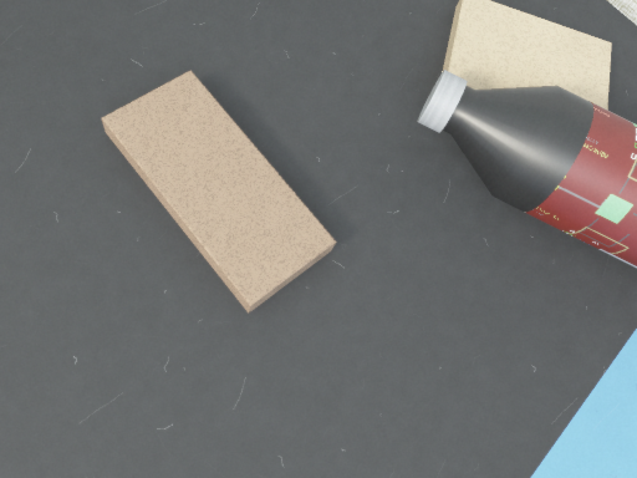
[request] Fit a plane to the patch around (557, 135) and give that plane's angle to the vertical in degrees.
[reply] approx. 67°
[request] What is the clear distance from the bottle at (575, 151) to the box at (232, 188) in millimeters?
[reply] approx. 77 millimeters
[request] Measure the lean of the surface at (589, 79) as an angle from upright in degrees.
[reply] approx. 90°
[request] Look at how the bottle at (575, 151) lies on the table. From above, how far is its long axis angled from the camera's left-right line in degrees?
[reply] approx. 24°
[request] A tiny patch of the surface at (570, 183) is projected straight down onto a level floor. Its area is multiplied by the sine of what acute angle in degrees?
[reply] approx. 36°
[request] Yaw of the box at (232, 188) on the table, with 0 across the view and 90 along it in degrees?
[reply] approx. 50°
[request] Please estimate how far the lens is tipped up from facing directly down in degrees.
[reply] approx. 23°
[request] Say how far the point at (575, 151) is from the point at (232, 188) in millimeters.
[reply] approx. 167 millimeters
